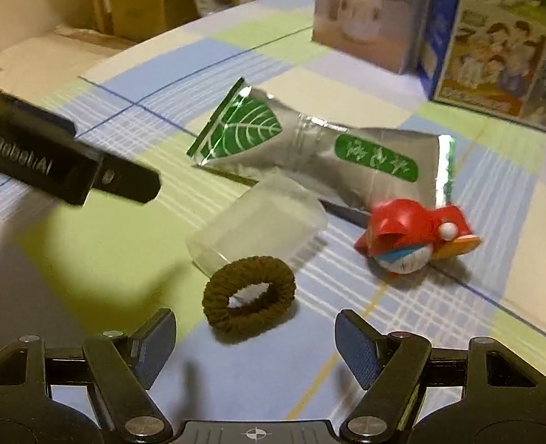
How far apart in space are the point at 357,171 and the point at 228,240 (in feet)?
0.32

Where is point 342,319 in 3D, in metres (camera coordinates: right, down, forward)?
(0.024, 0.033, 0.126)

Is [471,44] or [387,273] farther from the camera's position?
[471,44]

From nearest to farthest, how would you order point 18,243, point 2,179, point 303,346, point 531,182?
point 303,346, point 18,243, point 2,179, point 531,182

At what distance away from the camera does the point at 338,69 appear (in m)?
0.42

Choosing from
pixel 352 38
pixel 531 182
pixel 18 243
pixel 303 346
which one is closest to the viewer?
pixel 303 346

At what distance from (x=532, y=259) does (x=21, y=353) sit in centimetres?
30.9

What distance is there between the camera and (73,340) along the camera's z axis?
0.601 ft

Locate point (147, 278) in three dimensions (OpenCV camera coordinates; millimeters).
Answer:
(-74, 34, 217)

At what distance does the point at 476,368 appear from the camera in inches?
2.85

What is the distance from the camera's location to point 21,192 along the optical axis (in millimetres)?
259

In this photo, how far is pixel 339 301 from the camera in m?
0.21

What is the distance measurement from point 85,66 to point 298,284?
3.723ft

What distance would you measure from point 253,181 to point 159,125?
115mm

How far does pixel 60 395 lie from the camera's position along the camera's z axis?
0.15 m

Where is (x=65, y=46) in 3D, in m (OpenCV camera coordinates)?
(-0.763, -0.656, 1.154)

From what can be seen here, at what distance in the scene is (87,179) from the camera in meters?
0.13

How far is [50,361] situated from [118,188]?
0.09 metres

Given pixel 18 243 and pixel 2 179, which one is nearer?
pixel 18 243

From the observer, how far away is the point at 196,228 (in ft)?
0.81

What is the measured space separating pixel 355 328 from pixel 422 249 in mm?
111

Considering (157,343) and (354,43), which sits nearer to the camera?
(157,343)

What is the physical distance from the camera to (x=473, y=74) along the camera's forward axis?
1.135ft
